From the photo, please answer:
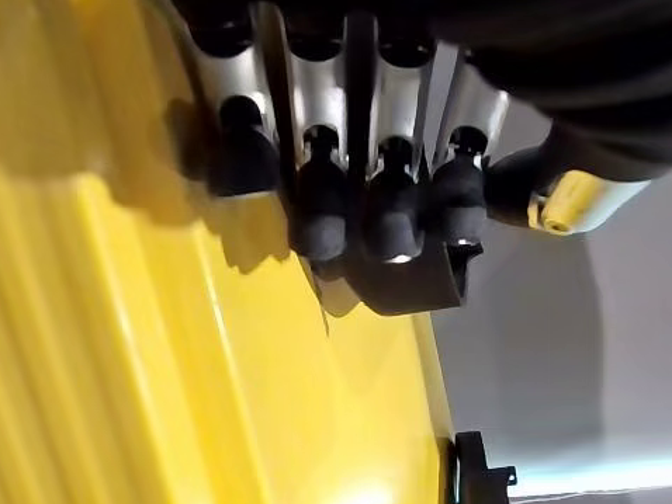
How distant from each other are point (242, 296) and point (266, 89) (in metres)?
0.045

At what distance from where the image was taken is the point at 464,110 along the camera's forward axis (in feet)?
0.311

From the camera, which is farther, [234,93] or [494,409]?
[494,409]

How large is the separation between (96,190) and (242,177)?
2.5 cm

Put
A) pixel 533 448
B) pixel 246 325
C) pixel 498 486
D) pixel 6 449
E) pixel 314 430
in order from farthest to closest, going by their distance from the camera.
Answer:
pixel 533 448 > pixel 498 486 > pixel 314 430 > pixel 246 325 > pixel 6 449

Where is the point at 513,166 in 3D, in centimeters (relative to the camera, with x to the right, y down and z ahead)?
(4.1, -1.9, 10.1)

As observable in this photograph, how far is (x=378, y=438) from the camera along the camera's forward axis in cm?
17.9

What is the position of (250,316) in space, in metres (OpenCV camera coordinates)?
(-0.020, 0.016, 0.106)

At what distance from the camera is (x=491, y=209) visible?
4.23 inches

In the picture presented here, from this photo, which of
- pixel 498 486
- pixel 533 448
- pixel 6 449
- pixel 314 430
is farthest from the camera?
pixel 533 448

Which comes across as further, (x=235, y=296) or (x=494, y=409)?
(x=494, y=409)

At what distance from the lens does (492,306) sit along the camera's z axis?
0.784 metres

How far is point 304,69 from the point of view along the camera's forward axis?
8.4 cm

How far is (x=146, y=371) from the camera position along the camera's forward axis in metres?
0.082

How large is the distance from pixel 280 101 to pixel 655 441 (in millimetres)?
909

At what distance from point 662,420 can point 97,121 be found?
0.923 metres

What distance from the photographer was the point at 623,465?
28.48 inches

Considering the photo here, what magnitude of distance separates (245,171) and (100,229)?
2.8 cm

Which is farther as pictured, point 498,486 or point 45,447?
point 498,486

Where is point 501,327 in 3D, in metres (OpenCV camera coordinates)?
(0.302, 0.139, 0.780)

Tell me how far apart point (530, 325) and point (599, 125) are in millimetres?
783

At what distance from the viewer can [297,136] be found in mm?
96

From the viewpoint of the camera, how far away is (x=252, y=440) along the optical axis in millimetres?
95
